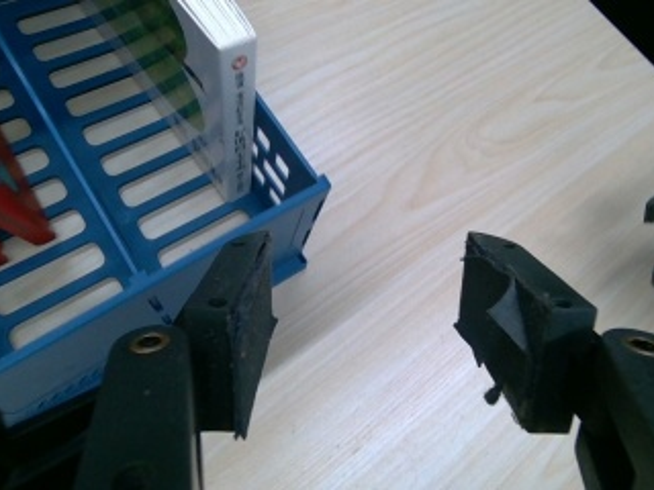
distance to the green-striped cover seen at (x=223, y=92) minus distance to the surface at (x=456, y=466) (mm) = -73
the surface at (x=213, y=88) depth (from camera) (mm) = 179
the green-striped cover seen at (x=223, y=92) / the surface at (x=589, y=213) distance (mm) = 285
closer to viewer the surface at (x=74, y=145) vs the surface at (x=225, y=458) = surface at (x=225, y=458)
